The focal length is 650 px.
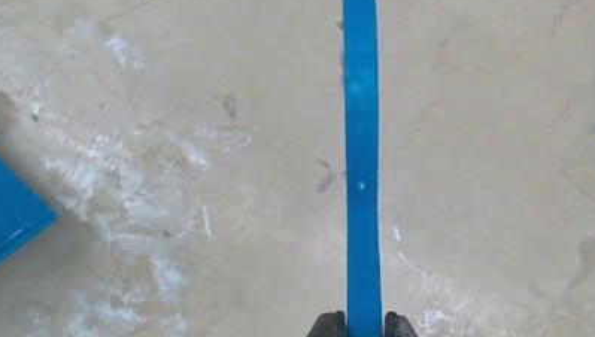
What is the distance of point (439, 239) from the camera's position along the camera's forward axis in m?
0.394

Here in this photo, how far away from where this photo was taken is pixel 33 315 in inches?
14.81

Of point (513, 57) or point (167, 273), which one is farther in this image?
point (513, 57)

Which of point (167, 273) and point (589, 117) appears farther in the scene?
point (589, 117)

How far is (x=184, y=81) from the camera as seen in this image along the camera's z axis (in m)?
0.397

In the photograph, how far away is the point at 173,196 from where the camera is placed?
38.9 cm

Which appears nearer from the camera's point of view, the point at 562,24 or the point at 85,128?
the point at 85,128

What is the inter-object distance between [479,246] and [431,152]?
0.217 ft

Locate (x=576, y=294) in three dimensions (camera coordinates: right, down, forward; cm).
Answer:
(18.0, 8.0, 39.5)

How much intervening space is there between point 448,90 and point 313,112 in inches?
3.37

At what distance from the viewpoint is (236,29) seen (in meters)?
0.403

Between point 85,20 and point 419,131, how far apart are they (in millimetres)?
205

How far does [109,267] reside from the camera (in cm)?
38.2

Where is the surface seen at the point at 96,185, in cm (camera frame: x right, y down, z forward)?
(-11.4, 1.1, 38.7)

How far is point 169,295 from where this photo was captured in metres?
0.381

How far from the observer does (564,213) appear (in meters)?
0.401

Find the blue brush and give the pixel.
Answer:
(361, 108)

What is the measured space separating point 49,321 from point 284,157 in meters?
0.163
